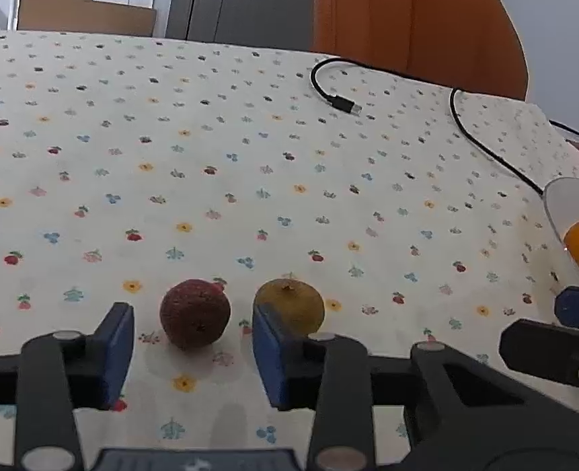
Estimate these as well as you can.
distance from camera to point column 259, row 285 (inches): 9
distance from camera to point column 262, row 35 (inches): 65
distance from camera to point column 38, row 210 (inches): 8
distance from camera to point column 448, row 95 (inches): 21
distance from camera to point column 573, row 141 (inches): 23
